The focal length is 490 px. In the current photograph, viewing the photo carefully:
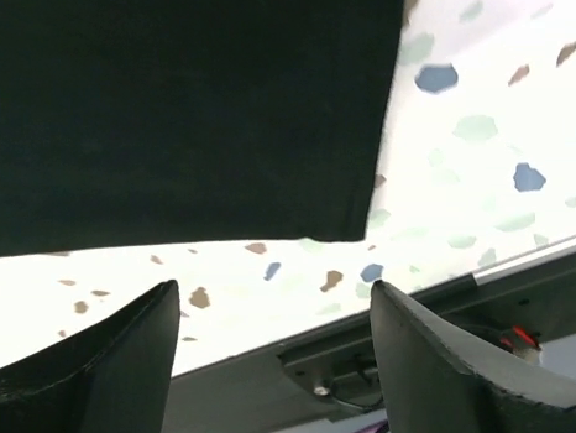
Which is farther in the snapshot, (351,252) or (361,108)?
(351,252)

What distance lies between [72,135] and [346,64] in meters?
0.108

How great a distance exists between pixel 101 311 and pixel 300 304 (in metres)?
0.114

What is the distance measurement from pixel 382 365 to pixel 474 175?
0.119 meters

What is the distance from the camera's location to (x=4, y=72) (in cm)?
16.8

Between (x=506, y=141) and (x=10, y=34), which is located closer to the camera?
(x=10, y=34)

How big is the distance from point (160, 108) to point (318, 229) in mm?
91

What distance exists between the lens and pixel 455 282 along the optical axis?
27.2 cm

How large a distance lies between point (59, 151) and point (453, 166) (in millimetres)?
164

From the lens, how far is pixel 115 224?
22.2cm

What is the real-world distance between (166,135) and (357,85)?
0.248 feet

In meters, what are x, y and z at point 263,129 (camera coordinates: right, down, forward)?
(-0.009, -0.034, 0.191)

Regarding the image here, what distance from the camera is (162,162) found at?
200 millimetres

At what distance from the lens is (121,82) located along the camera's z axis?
17.3cm

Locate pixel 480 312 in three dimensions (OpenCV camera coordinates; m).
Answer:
(0.109, 0.055, 0.277)

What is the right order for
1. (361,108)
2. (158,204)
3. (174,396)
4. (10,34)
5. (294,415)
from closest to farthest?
(10,34)
(361,108)
(158,204)
(174,396)
(294,415)

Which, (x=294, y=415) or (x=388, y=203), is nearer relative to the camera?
(x=388, y=203)

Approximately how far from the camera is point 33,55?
0.539ft

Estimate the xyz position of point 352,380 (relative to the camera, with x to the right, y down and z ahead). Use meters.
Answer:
(0.043, 0.110, 0.323)

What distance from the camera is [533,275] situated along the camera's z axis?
261 millimetres

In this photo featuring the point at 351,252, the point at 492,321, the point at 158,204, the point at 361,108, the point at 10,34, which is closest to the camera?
the point at 10,34

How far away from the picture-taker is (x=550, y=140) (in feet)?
0.676

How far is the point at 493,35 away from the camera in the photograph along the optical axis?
17.2 centimetres
